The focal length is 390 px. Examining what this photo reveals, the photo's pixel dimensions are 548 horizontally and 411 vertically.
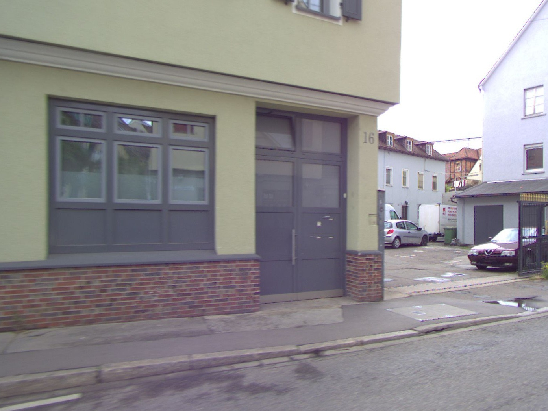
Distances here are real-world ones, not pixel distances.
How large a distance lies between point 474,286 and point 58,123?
863cm

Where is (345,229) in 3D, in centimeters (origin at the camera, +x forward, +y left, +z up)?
(732, -137, -45)

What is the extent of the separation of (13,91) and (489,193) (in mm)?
20792

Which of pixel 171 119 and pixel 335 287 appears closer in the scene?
pixel 171 119

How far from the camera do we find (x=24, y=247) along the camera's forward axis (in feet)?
17.3

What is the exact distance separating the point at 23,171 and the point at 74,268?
1333 mm

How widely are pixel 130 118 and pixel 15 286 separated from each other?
8.72 ft

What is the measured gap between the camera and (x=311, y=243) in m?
7.06

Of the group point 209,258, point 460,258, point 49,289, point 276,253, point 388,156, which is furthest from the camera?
point 388,156

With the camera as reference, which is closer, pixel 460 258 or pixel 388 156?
pixel 460 258

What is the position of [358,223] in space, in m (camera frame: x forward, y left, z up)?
(7.06, -1.56, -0.31)

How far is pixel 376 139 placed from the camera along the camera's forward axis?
725cm

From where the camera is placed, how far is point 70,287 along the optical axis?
5347 millimetres

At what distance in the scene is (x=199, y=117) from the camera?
20.2 ft

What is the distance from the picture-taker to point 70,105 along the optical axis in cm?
559

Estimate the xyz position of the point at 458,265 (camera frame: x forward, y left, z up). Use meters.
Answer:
(12.75, -6.34, -1.98)

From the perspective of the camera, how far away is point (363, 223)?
7.07 meters

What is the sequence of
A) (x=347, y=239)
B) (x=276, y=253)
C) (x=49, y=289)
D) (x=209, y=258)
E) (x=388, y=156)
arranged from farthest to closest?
(x=388, y=156)
(x=347, y=239)
(x=276, y=253)
(x=209, y=258)
(x=49, y=289)

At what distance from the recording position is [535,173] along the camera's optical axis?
69.6 feet

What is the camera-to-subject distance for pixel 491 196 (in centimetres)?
2028

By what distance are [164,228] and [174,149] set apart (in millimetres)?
1266

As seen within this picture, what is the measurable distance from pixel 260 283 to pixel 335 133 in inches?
125

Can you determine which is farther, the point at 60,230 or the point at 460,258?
the point at 460,258
